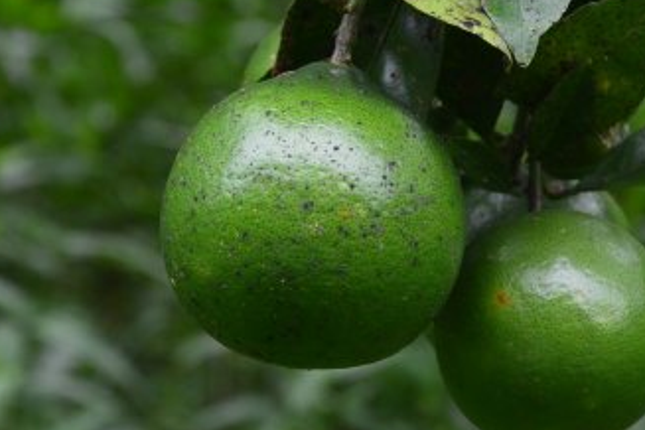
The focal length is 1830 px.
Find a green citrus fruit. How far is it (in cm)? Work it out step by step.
Position in the image: (312, 221)
Edge pixels: (178, 154), (446, 292)
Span in pixels = sqrt((446 - 178)^2 + (292 - 154)^2) = 301 px
Physical span ≈ 6.9 cm
Distance from the camera = focal length * physical span / span in pixels = 1830 * 6.9 / 301 = 42.0 cm
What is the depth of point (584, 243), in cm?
46.2
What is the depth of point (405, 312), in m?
0.417
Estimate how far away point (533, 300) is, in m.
0.449
